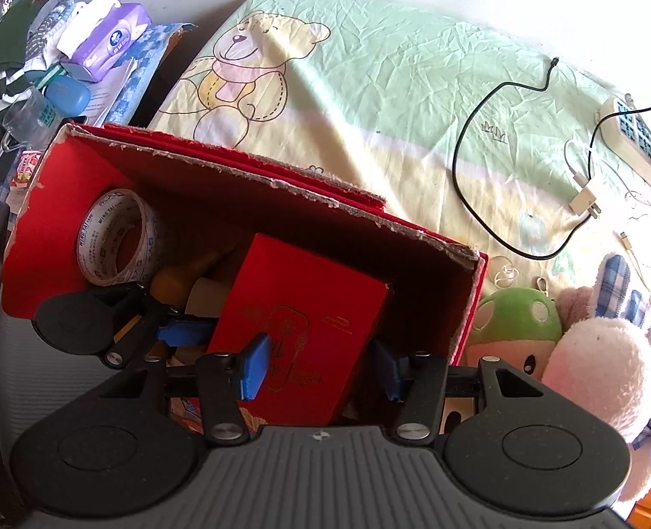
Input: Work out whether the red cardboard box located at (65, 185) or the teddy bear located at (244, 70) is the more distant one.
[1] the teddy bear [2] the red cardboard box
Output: [1]
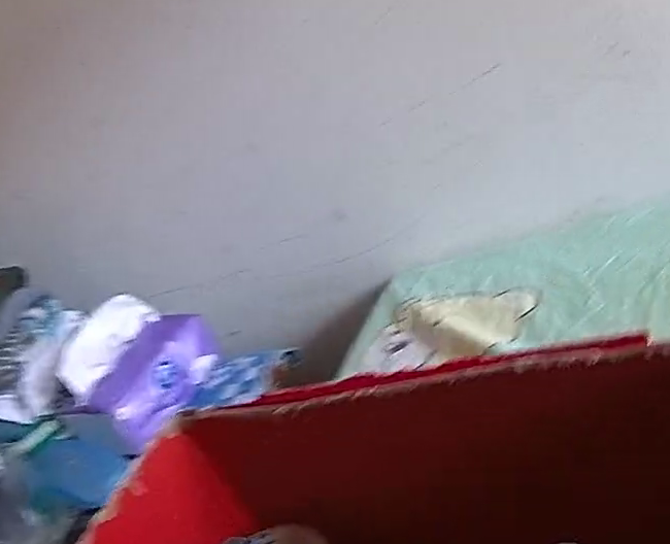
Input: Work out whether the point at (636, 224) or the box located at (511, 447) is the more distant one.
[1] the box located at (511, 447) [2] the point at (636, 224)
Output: [2]
